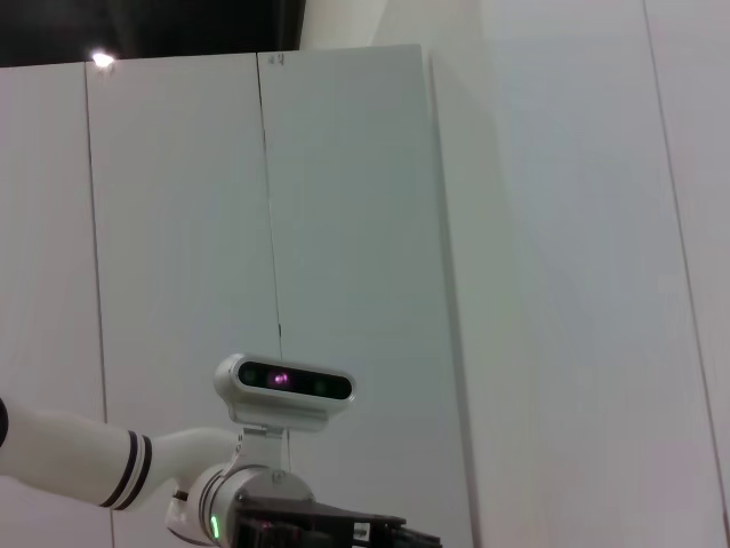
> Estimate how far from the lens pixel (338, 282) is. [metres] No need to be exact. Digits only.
1.4
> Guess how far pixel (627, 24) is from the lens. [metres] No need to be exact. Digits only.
0.7
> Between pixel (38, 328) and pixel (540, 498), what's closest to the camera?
pixel (540, 498)
